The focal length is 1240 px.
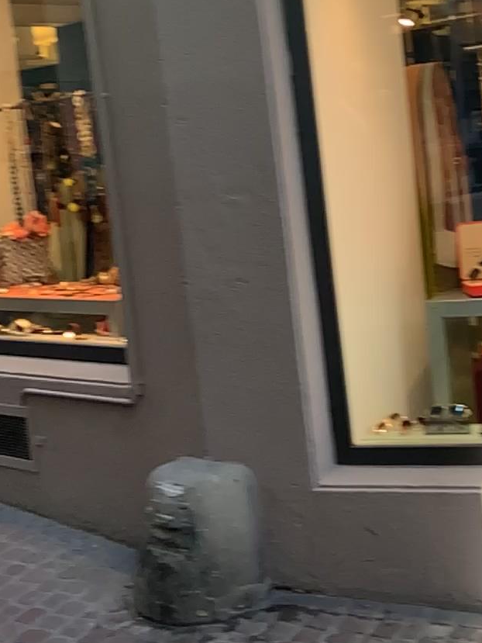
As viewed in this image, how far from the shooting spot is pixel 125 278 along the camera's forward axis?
4404 mm

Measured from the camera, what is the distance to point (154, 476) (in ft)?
13.6

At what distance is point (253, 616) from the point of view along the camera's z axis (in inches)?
158

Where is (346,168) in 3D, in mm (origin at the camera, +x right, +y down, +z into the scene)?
(365, -533, 4285)

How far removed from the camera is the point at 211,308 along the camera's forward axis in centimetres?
410

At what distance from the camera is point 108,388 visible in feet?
15.1

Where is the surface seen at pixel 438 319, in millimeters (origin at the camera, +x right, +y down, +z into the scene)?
(752, -6, 4677)

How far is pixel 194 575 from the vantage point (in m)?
4.03

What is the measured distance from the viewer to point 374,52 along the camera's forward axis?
4.46 metres

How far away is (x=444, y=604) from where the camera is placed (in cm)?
396

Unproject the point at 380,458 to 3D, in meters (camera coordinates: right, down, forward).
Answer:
(0.46, 0.45, 4.04)

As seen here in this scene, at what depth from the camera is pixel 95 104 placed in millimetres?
4387
